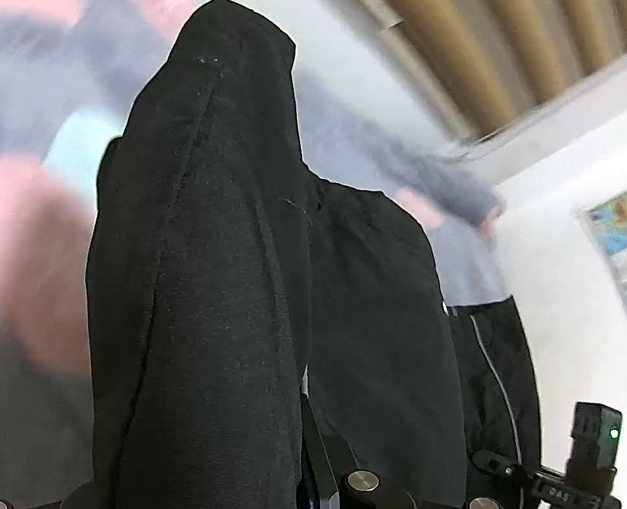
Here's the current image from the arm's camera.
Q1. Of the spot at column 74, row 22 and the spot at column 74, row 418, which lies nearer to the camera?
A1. The spot at column 74, row 418.

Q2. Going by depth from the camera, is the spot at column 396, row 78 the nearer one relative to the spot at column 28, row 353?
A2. No.

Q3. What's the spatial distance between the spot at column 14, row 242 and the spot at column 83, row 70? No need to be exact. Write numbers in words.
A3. Twenty-six centimetres.

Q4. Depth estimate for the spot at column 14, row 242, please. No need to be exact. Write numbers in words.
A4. Twenty-four centimetres.

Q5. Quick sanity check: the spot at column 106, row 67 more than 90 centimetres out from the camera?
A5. No.

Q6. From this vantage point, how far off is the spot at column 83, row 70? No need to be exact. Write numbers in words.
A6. Thirty-eight centimetres.

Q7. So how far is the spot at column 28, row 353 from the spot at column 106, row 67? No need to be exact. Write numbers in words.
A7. Thirty-seven centimetres.

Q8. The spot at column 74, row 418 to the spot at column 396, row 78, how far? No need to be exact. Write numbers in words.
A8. One hundred three centimetres.

